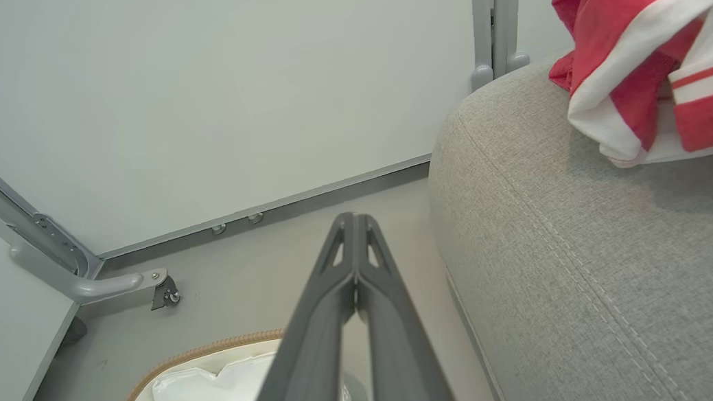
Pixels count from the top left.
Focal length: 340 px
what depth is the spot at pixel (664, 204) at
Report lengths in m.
0.197 m
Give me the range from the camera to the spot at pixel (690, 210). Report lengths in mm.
188 mm
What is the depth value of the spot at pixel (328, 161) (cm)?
70.7 cm
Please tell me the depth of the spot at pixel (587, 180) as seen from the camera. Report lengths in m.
0.232 m
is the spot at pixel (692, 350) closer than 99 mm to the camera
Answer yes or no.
no
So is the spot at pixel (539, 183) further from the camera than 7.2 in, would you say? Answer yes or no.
yes
